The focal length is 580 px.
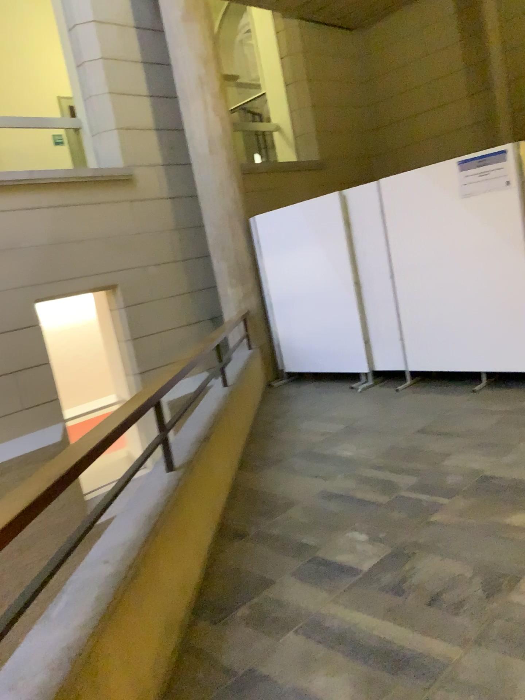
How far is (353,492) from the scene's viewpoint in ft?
11.3

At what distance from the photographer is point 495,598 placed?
2.22 meters

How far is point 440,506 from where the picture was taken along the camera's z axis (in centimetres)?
306

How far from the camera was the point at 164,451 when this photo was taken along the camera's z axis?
124 inches

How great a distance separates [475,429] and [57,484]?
3.18 m

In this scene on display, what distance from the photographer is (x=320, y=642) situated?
217 centimetres

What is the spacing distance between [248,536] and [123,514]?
2.99 ft

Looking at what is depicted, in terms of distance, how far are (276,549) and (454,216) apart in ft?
10.6

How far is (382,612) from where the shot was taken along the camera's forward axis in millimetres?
2277

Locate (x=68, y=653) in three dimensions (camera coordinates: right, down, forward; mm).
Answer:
(-534, 861, 1615)

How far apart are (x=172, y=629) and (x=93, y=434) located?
2.79 ft

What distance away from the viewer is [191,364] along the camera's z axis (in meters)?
3.79

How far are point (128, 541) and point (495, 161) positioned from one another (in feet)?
13.0

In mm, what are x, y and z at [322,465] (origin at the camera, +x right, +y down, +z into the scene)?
(416, 830, 3953)

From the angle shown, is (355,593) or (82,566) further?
(355,593)

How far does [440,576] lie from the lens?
8.00 feet

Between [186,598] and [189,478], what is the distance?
0.65m

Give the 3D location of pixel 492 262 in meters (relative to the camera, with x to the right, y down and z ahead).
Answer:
(1.88, -0.65, 4.75)

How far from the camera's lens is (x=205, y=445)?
11.5 feet
